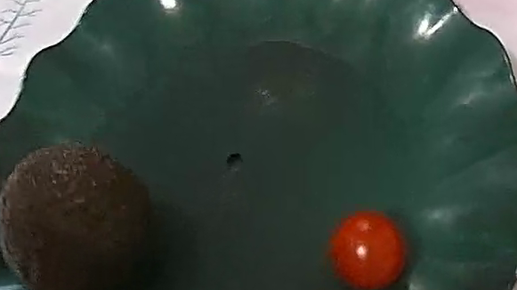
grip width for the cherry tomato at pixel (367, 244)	26 millimetres.
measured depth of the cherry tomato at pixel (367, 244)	186 millimetres.
